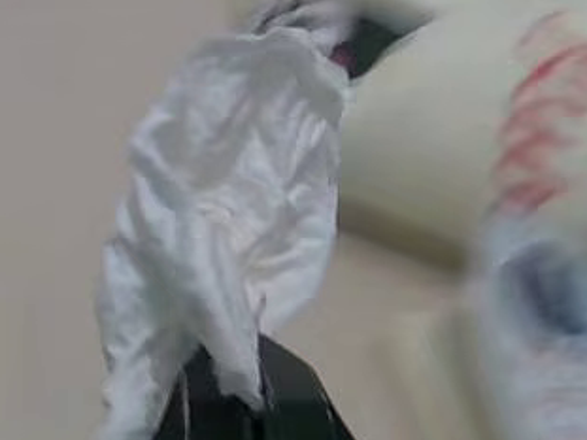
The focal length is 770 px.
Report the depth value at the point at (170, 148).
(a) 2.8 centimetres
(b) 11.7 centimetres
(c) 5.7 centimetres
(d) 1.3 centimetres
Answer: (b)
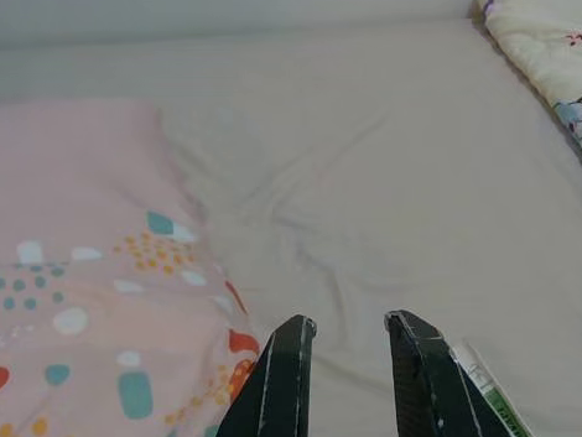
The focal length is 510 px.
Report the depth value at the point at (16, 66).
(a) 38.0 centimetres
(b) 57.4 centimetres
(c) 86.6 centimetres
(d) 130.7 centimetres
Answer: (c)
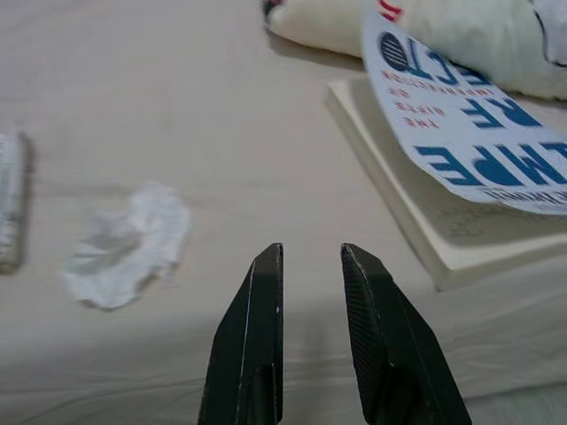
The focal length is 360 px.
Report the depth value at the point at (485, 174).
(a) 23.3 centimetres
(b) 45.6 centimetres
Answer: (a)
